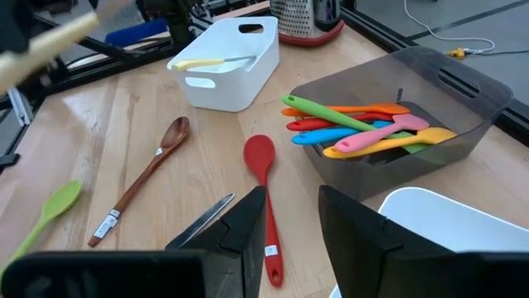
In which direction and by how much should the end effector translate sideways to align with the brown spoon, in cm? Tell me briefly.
18.1 centimeters left.
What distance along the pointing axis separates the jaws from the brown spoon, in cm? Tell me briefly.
26.2 centimeters from the fingertips.
